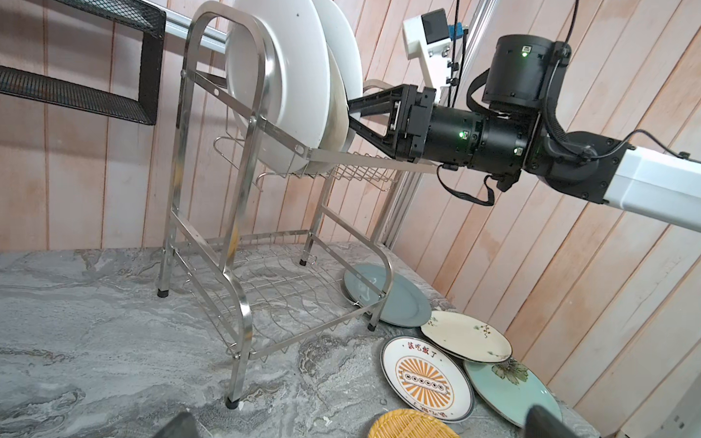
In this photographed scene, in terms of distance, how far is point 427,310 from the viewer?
2.490 feet

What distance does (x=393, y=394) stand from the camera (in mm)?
527

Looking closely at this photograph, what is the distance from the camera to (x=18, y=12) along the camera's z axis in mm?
455

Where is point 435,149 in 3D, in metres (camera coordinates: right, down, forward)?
(0.093, -0.069, 0.359)

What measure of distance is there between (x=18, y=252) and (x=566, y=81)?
1.11m

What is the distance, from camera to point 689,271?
605 mm

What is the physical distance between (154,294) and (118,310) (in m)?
0.06

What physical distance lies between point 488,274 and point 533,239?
0.474 ft

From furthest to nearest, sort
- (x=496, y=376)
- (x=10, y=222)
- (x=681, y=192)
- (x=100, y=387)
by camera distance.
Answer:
1. (x=496, y=376)
2. (x=10, y=222)
3. (x=100, y=387)
4. (x=681, y=192)

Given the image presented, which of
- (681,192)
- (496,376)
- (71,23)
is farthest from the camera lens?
(496,376)

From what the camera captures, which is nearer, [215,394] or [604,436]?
[215,394]

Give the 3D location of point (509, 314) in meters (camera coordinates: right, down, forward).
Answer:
(0.418, 0.237, 0.838)

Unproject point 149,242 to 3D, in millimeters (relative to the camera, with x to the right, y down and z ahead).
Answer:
(-402, 47, 669)

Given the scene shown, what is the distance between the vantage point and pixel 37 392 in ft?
1.18

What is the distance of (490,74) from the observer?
35.0cm

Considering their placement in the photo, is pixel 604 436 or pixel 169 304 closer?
pixel 169 304

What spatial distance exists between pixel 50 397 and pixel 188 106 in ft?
1.16

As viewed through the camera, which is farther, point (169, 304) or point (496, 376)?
point (496, 376)

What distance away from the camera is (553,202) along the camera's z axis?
2.560 ft

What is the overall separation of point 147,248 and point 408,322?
0.54m

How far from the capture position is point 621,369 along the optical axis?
0.67 metres

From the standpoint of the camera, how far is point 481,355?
650mm

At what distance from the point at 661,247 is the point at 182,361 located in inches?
34.81
